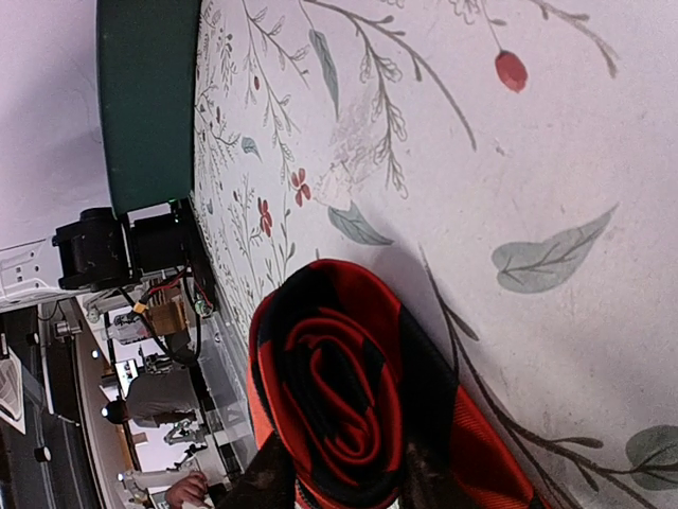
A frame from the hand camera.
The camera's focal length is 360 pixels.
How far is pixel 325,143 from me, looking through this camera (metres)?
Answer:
Pixel 325,143 lies at roughly 0.111 m from the camera.
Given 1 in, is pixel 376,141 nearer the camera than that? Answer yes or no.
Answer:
No
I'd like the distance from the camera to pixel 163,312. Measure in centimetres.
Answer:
Pixel 163,312 lies at roughly 82.5 cm from the camera.
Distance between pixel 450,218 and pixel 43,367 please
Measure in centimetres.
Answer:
Pixel 43,367 lies at a distance from pixel 450,218 of about 92.0 cm.
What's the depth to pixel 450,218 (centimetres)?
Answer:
Pixel 450,218 sits 7.4 cm from the camera.
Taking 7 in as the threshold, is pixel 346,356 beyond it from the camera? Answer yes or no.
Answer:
No
